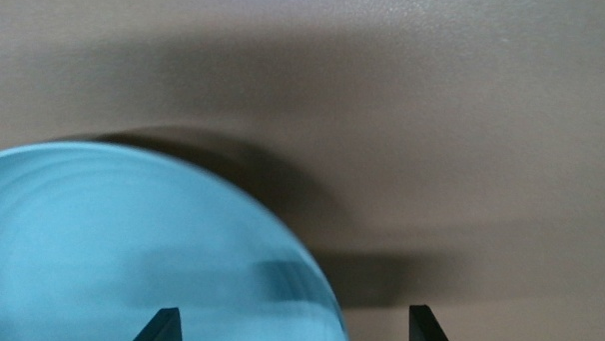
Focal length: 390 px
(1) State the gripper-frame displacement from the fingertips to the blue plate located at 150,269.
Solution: left: 6.7cm, up: 1.3cm and forward: 1.4cm
